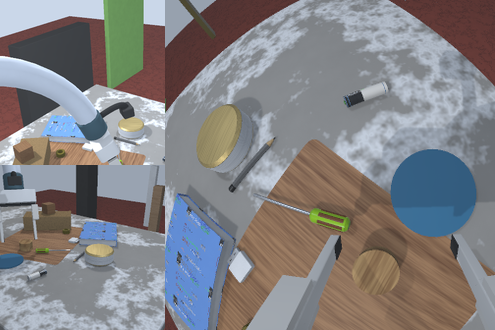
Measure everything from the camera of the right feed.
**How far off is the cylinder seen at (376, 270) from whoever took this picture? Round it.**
0.16m or so.

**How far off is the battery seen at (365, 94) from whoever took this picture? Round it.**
0.22m or so.

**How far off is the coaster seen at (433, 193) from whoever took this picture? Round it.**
0.18m or so.

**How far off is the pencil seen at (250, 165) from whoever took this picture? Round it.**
0.25m or so.

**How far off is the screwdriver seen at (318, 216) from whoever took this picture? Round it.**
0.20m or so.

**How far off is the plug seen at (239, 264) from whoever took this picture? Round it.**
0.22m or so.

